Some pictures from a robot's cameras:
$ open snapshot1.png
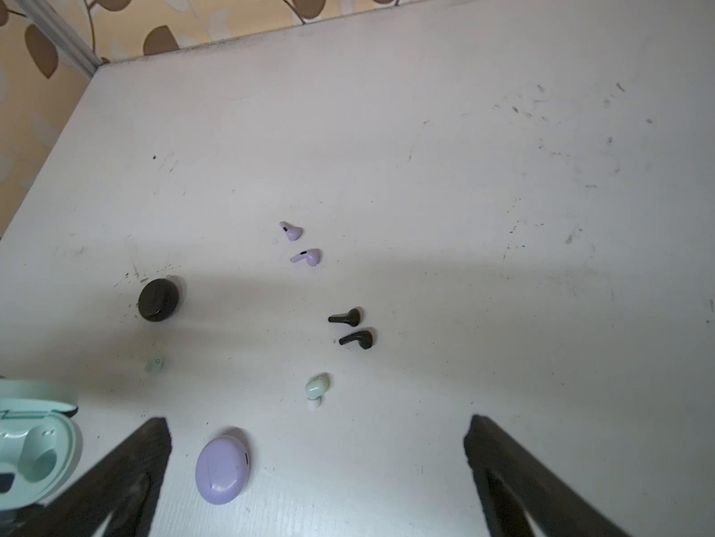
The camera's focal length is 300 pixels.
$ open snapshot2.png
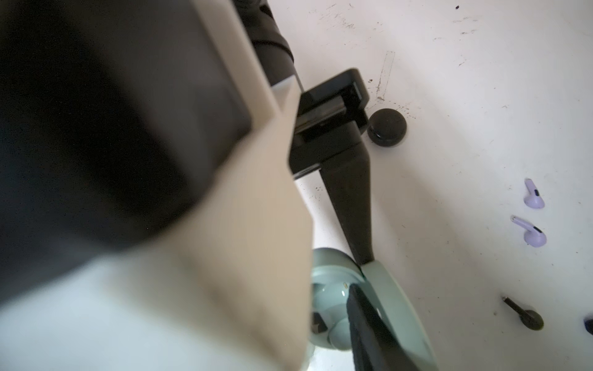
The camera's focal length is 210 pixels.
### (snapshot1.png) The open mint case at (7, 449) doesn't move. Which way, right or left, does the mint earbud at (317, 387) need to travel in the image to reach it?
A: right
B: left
B

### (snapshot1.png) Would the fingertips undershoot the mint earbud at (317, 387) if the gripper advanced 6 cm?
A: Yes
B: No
A

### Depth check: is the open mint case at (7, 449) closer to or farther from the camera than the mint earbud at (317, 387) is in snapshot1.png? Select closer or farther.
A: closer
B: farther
A

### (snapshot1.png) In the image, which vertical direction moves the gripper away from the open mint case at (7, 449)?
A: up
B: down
A

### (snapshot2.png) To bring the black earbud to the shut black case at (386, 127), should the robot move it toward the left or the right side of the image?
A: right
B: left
B

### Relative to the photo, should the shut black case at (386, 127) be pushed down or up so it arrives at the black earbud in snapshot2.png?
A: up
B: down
B

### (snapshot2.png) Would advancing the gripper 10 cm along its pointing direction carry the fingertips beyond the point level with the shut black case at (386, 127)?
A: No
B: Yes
A

